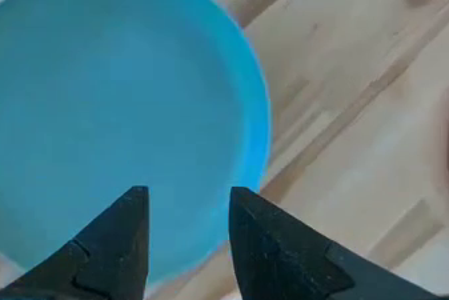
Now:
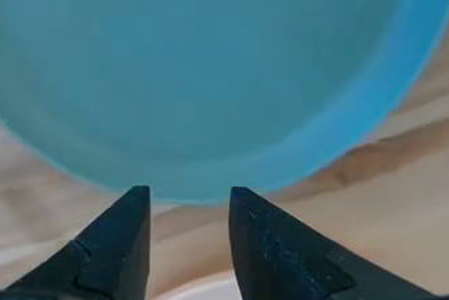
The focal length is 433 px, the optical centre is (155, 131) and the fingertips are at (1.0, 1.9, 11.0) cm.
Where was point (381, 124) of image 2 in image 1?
[263, 177]
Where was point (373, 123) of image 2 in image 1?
[258, 180]
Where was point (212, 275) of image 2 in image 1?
out of view
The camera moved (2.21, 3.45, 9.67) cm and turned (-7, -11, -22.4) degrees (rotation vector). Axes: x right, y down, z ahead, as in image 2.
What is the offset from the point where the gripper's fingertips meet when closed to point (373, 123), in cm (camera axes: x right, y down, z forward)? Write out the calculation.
In image 1: (258, 180)
Lens distortion: small
Corrected for the turn = (258, 180) rotated by (7, 11, 22.4) degrees = (329, 183)
Shift in y = 183 - 123 = 60 px
Pixels from centre = 183 - 131 = 52 px
Depth = (focal length · move down - pixels from centre · move ahead) / shift = (433 · 3.45 - 52 · 9.67) / 60 = (1493.85 - 502.84) / 60 = 991.01 / 60 = 16.5 cm
Right of the camera = (x - centre x) · depth / focal length = (373 - 155) · 16.5 / 433 = 8.3 cm
Down from the camera = (y - centre y) · depth / focal length = (123 - 131) · 16.5 / 433 = -0.3 cm
From the fingertips = (right, down, depth) - fingertips = (8.3, -0.3, 16.5) - (1.0, 1.9, 11.0) = (7.3, -2.2, 5.5) cm
Between the fingers? no
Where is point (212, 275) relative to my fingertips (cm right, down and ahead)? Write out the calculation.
In image 1: out of view, so can't triangulate
Estimated depth ≈ 19.3 cm
Right of the camera = (x - centre x) · depth / focal length = (212 - 155) · 19.3 / 433 = 2.5 cm
Down from the camera = (y - centre y) · depth / focal length = (275 - 131) · 19.3 / 433 = 6.4 cm
From the fingertips = (right, down, depth) - fingertips = (2.5, 6.4, 19.3) - (1.0, 1.9, 11.0) = (1.5, 4.5, 8.3) cm
Between the fingers? no
